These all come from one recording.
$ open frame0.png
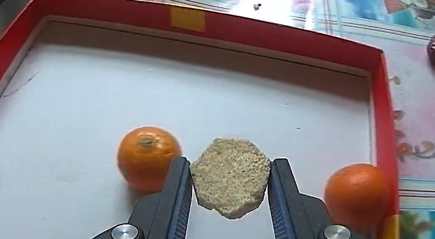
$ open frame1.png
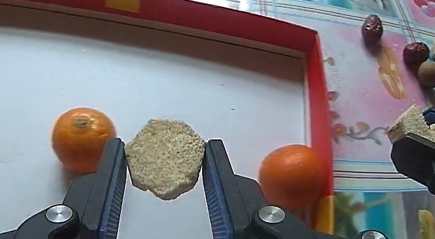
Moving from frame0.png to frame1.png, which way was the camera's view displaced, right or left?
right
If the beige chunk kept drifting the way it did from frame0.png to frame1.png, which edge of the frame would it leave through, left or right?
left
